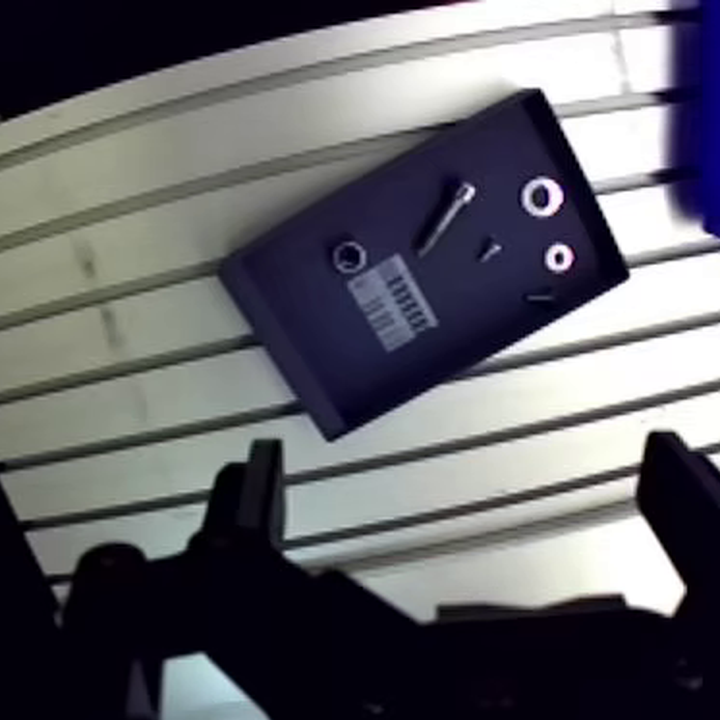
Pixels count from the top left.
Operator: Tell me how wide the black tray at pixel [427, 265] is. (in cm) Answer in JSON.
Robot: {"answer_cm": 12.8}
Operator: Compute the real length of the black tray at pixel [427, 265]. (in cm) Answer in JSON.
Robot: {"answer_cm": 20.9}
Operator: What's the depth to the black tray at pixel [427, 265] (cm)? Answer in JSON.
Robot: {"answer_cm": 43.4}
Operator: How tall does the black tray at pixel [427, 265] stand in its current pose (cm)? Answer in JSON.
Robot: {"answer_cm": 3.0}
